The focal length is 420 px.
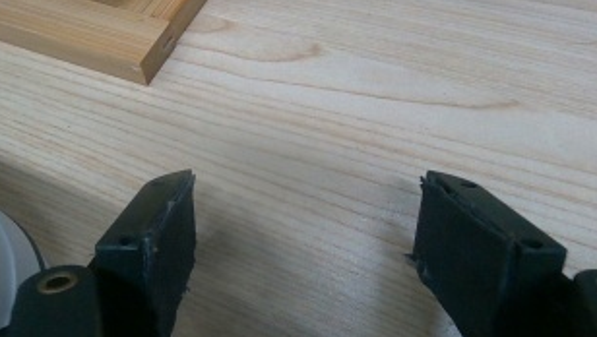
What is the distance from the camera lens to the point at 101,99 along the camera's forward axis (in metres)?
0.130

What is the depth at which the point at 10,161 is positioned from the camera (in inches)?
4.59

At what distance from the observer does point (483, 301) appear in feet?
0.235

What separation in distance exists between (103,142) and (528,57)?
14.2 centimetres

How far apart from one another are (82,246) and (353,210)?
7.2cm

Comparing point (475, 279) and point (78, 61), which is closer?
point (475, 279)

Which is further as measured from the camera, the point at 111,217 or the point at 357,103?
the point at 357,103

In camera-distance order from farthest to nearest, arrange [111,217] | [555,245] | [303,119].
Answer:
[303,119], [111,217], [555,245]

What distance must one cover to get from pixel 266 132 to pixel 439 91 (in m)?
0.058

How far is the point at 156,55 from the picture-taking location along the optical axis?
0.134 meters

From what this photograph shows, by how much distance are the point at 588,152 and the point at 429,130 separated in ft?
0.152

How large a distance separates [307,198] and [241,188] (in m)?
0.018

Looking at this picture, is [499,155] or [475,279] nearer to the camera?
[475,279]

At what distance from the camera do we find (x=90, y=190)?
0.113 metres

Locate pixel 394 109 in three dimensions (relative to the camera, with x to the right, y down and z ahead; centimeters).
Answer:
(3.0, -1.8, 13.5)

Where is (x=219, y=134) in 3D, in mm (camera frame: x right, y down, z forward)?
(-24, -10, 126)

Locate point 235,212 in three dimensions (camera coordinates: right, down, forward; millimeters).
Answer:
(-17, 12, 113)

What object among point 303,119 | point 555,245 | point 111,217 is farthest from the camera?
point 303,119

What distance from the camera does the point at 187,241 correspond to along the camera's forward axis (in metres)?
0.084

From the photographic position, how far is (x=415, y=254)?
0.107m

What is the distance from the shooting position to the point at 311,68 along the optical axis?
5.62 inches

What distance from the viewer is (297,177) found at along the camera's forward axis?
120 millimetres
